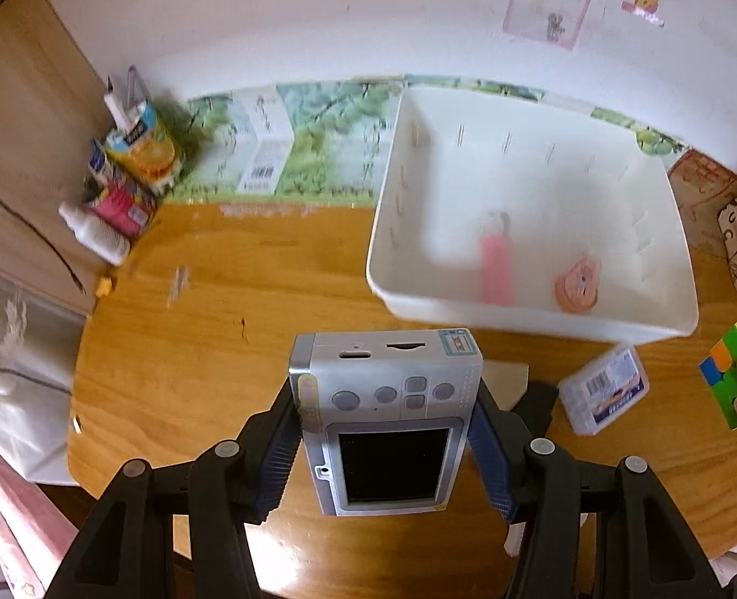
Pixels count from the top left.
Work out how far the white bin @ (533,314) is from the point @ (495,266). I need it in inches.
4.0in.
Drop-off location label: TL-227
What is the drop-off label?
It's TL-227.
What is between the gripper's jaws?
It is a small silver-grey device with a dark screen and buttons.
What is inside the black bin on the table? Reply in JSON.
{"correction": "the bin is white, not black", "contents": "two pinkish items"}
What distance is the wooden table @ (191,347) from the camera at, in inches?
12.8in.
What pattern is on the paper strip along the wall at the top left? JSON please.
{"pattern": "green leafy print"}
